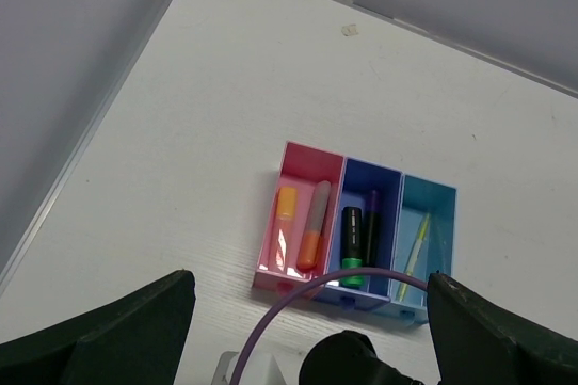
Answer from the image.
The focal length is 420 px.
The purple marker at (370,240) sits fifteen inches from the gripper's fingertips.
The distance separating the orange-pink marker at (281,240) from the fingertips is fifteen inches.
